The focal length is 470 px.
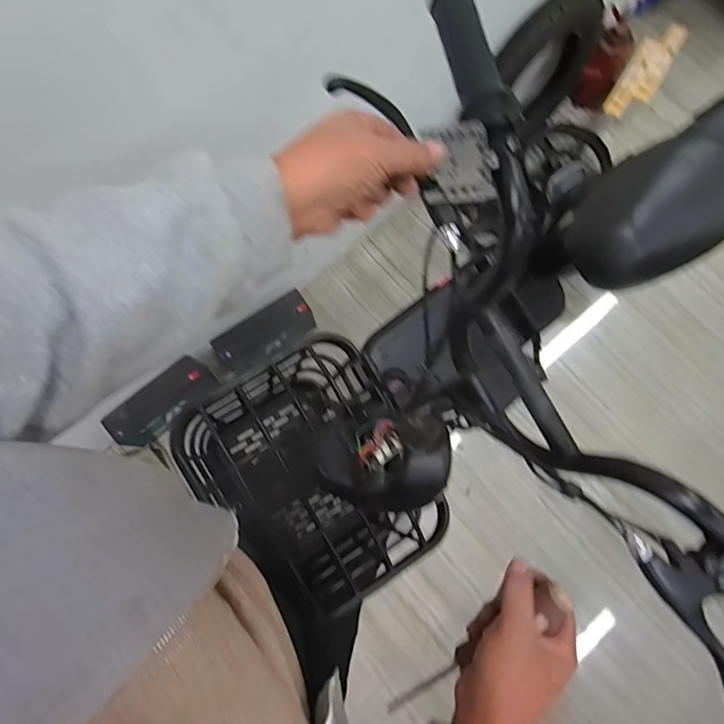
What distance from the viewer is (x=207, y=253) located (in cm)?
26.5

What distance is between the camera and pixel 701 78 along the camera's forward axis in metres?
1.592

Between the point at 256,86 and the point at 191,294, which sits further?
the point at 256,86

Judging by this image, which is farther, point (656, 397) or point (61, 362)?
point (656, 397)

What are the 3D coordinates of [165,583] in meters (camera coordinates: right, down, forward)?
(-0.099, 0.112, 0.238)

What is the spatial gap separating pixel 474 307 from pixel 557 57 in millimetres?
1163

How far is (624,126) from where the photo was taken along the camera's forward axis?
4.873 ft

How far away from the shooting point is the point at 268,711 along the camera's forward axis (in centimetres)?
23.1

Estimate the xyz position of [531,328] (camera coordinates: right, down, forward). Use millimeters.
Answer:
(400, -79, 1115)

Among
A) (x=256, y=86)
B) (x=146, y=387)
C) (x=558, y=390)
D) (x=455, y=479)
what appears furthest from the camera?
(x=558, y=390)

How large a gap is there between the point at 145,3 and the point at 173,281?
47.2 cm

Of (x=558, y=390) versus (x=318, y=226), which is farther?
(x=558, y=390)

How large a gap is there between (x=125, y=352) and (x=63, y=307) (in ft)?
0.135

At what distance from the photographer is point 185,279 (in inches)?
10.50

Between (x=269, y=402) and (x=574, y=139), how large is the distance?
1.281 metres

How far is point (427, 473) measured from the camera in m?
0.483

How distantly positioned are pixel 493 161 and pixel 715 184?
65.3 cm

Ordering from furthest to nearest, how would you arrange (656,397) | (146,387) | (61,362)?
(656,397)
(146,387)
(61,362)

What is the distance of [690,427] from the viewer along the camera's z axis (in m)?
1.661

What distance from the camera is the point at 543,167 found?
146.7 cm

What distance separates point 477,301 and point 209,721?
0.341 m

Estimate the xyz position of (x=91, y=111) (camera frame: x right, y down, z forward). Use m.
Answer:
(-0.351, -0.326, 0.613)

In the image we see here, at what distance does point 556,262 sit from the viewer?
1.006 meters
